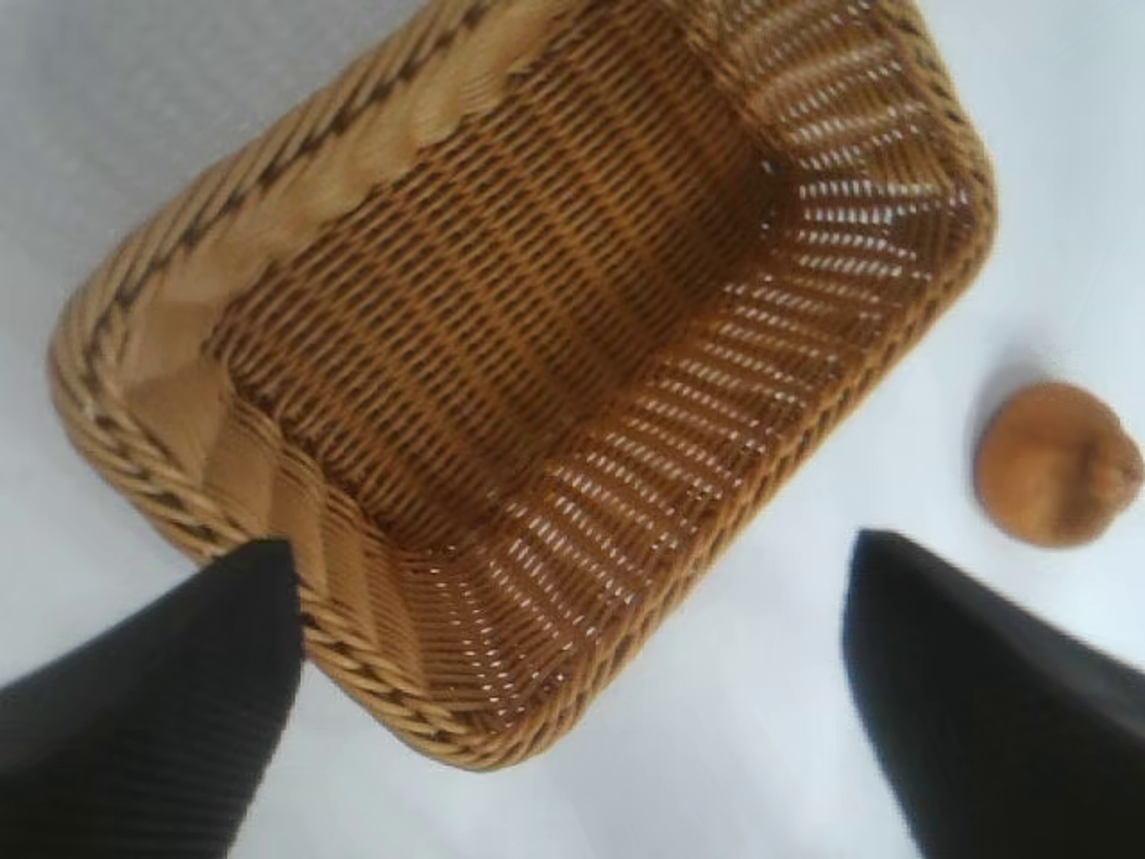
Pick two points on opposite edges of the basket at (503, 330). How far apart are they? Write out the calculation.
Actual size ≈ 19.1 cm
Edge pixels: (331, 84), (777, 484)
Size in the image = √((777 - 331)² + (484 - 84)²) = 599 px
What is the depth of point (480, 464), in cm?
35.8
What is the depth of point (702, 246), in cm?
39.2
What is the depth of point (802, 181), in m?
0.395
